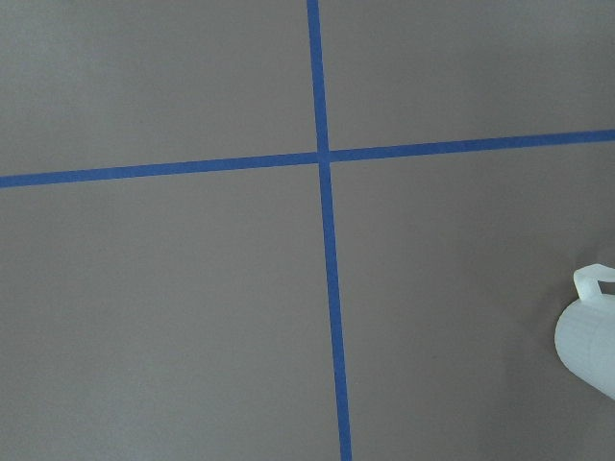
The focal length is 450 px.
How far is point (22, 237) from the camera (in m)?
0.398
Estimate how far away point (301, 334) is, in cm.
39.6
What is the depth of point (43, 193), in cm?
39.7
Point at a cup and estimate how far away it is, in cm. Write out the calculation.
Pixel: (588, 337)
Opposite edges: (584, 267), (584, 381)
Span in the image = 381 − 267 = 114 px
True span ≈ 9.2 cm
Depth = focal length × true span ÷ span in the image = 450 × 9.2 ÷ 114 = 36.3 cm
